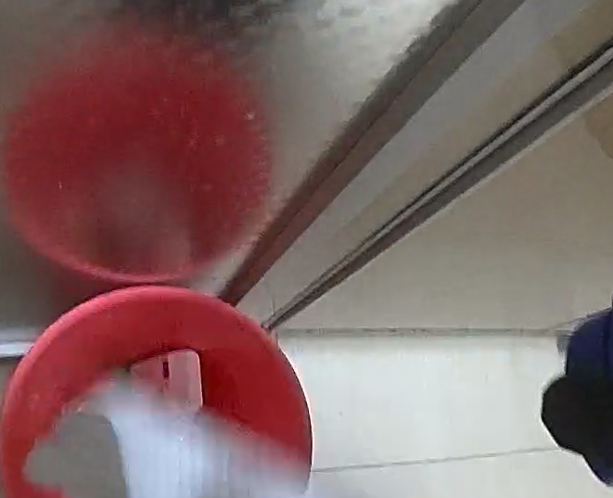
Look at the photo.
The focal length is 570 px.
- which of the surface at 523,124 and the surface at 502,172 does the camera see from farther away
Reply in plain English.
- That would be the surface at 502,172.
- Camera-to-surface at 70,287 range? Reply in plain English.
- Somewhere near 341 mm.
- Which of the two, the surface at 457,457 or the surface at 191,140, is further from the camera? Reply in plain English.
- Probably the surface at 457,457.
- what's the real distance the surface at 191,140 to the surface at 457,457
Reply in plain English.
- Just about 564 mm.
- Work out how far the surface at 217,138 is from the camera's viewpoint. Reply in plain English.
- It's about 202 mm away.
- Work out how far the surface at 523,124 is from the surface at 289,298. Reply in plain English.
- Around 265 mm, point to point.
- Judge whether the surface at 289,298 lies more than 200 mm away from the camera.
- Yes.
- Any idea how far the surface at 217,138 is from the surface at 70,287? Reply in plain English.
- Somewhere around 193 mm.
